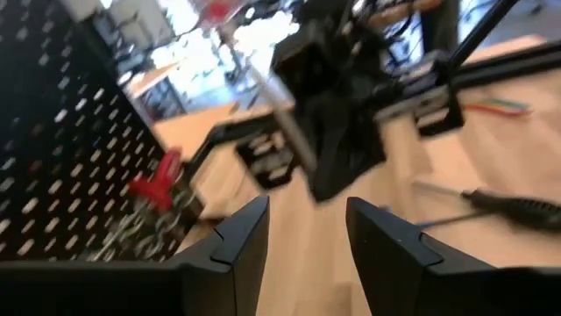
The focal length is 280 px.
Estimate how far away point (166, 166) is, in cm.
34.3
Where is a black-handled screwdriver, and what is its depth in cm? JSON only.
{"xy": [535, 213], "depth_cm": 26.3}
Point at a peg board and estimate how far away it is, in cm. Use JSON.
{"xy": [79, 144], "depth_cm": 29.8}
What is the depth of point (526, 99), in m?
0.435
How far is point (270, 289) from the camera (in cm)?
32.2
